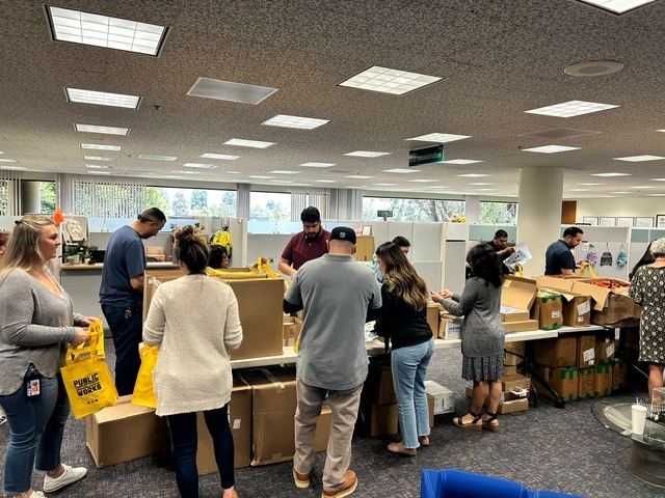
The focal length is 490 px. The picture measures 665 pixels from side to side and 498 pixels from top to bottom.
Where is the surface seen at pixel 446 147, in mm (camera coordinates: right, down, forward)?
(1526, -1359, 6637)

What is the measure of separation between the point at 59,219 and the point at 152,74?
7.34 feet

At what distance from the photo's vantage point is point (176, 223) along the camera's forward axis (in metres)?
8.97

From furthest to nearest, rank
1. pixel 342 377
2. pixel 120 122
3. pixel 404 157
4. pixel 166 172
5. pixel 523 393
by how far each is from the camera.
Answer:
pixel 166 172 → pixel 404 157 → pixel 120 122 → pixel 523 393 → pixel 342 377

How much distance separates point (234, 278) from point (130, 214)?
484 inches

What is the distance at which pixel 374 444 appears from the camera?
3.24m

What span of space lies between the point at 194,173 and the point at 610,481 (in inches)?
423

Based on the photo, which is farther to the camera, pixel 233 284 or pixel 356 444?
pixel 356 444

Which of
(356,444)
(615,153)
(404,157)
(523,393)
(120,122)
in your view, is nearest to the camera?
(356,444)

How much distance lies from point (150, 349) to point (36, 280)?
2.43 ft

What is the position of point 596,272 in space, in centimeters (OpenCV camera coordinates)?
(434, 38, 812)

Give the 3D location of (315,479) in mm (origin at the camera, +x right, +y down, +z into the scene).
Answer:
(-95, 1282, 2744)

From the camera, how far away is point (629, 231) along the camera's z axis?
806 cm

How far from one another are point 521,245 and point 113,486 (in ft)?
11.5

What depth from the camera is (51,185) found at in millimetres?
13578

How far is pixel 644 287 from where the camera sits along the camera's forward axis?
3580mm

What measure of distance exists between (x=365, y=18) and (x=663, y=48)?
5.30 feet

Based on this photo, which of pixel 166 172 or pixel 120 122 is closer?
pixel 120 122

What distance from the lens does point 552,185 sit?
8258mm

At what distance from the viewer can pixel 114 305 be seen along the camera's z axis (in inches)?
126

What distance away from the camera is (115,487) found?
8.57ft

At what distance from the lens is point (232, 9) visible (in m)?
2.25
